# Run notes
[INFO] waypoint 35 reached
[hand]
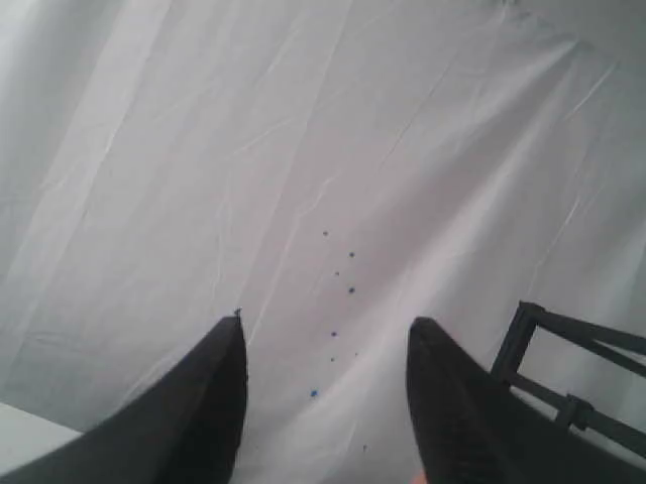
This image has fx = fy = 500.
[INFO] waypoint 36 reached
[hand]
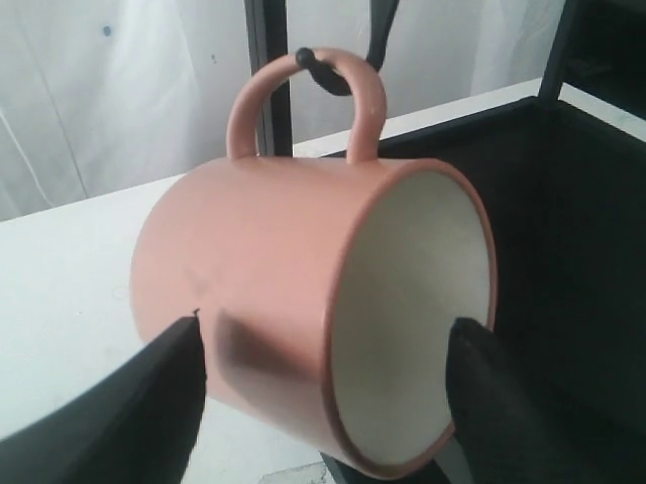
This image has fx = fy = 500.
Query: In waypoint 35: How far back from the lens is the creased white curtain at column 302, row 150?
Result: 30.3 in
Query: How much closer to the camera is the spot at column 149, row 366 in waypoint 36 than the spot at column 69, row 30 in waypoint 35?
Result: 23.9 in
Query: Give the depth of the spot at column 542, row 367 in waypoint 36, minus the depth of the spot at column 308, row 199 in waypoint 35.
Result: -15.3 in
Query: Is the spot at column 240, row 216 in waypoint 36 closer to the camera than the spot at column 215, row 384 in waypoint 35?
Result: no
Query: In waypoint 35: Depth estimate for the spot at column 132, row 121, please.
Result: 28.5 in
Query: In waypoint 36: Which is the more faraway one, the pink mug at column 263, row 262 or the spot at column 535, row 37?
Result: the spot at column 535, row 37
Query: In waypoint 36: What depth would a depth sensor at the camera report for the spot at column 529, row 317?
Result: 16.3 in
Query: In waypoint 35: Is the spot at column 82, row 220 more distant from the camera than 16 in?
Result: yes
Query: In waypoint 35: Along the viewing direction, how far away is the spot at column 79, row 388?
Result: 29.3 in
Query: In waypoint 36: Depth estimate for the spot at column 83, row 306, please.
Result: 17.9 in
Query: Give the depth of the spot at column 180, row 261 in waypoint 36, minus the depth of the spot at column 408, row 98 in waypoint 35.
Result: -25.7 in
